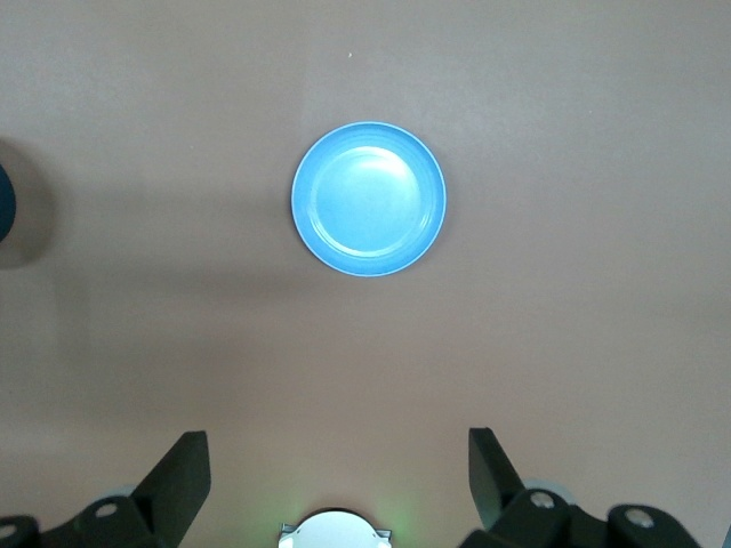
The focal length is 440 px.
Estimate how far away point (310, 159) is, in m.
0.554
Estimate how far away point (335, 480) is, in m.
0.701
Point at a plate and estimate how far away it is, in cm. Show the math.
Position in the image: (369, 193)
Endpoints: (291, 198), (446, 198)
Span in pixels = 446 - 291 = 155 px
True span: about 19.8 cm
Depth = focal length * true span / span in pixels = 440 * 19.8 / 155 = 56.2 cm
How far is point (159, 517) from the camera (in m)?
0.114
